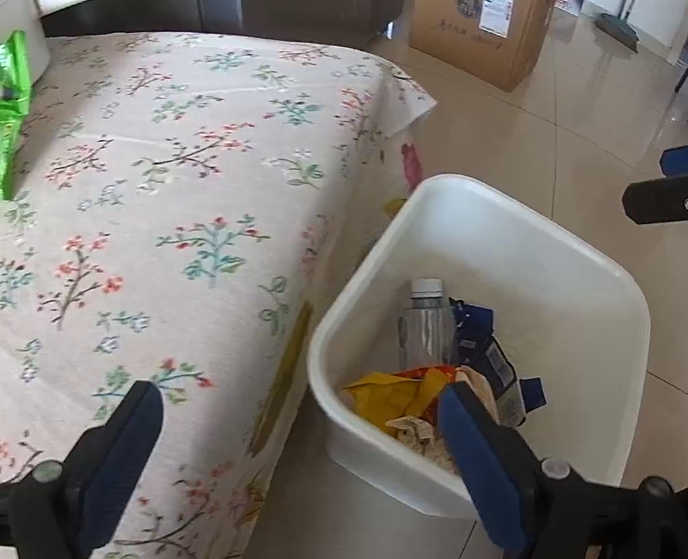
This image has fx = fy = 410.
Input: closer one? the spot at pixel (186,500) / the spot at pixel (202,379)
Output: the spot at pixel (186,500)
Input: depth from camera for the spot at pixel (295,165)
Output: 23.6 cm
Input: Estimate the distance from the camera to the spot at pixel (200,403).
Output: 15.5 cm
Input: Need depth of the spot at pixel (289,343) from the camera.
Output: 21.3 cm
Input: Estimate the real-world distance between the spot at pixel (202,379) and the spot at pixel (289,343).
Output: 6.1 cm
Input: distance between the spot at pixel (295,165) and the spot at pixel (200,403)?
Output: 14.8 cm
